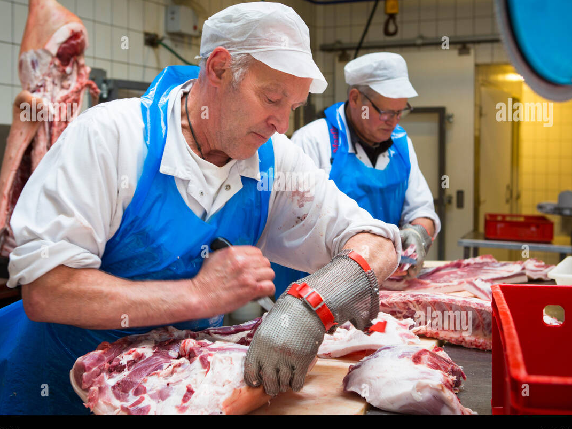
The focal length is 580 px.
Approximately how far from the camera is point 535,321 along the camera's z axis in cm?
143

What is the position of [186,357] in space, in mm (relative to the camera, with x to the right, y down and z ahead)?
(-253, 361, 1480)

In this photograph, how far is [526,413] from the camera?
3.30 feet

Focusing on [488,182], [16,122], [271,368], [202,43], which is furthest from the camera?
[488,182]

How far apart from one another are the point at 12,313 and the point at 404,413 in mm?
1242

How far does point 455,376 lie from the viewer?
1573 mm

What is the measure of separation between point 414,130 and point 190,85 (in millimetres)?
5791

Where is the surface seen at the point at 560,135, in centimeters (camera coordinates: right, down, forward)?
(411, -117, 871)

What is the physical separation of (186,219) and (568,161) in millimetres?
8388

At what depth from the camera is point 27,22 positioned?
124 inches

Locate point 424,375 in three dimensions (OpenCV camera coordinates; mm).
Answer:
(330, 383, 1394)

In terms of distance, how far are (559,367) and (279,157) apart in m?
1.02

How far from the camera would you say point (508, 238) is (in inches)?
209

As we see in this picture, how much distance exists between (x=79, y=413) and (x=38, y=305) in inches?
18.0

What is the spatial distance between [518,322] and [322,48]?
6658 millimetres

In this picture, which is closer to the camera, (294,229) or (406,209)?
(294,229)

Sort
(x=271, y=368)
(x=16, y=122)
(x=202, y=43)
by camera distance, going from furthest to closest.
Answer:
(x=16, y=122) → (x=202, y=43) → (x=271, y=368)

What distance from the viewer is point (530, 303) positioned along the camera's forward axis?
1430 millimetres

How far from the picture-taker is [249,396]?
1.35 m

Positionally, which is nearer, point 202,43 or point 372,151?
point 202,43

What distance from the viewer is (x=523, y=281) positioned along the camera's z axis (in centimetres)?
271

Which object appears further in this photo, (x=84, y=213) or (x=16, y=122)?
(x=16, y=122)
